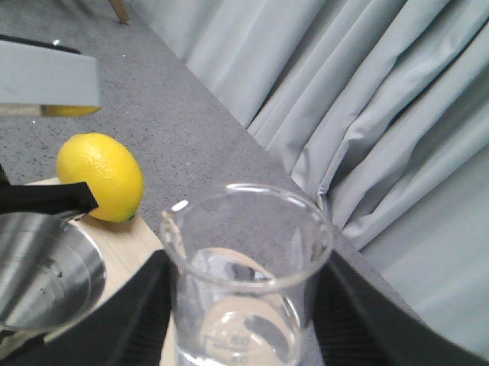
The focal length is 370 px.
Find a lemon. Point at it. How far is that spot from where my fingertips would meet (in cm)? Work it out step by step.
Where the fingertips would meet: at (249, 276), depth ≈ 11.7 cm
Lemon: at (92, 158), depth ≈ 31.1 cm
Forward = object depth − fingertip depth = 31.1 − 11.7 = 19.4 cm
Right of the fingertips ≈ -12.8 cm
Down from the fingertips ≈ -4.6 cm
Distance = √(forward² + right² + down²) = √(19.4² + (-12.8)² + (-4.6)²) = 23.7 cm
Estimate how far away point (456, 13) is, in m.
0.471
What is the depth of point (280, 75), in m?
0.652
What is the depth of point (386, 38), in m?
0.510
